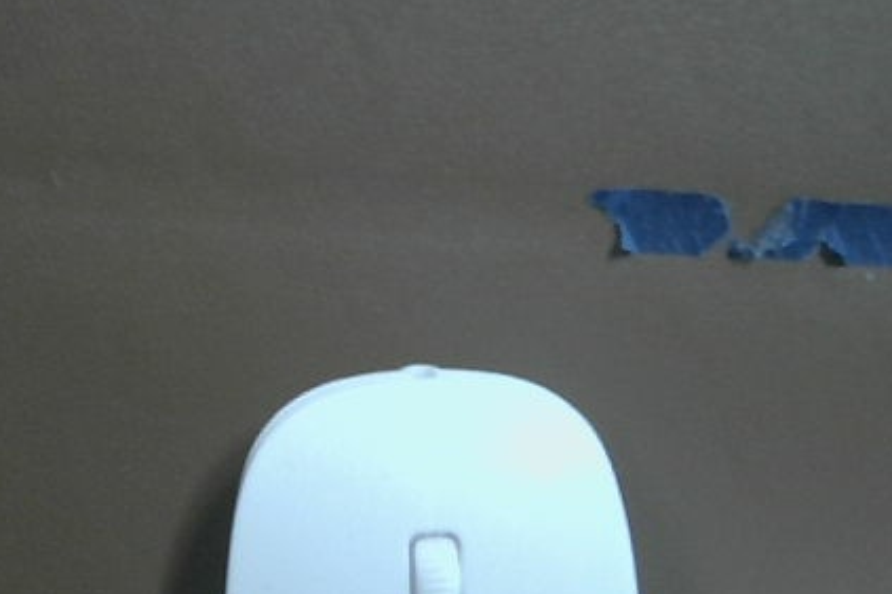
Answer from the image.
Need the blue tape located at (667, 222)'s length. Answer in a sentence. The maximum extent of the blue tape located at (667, 222) is roughly 0.019m.
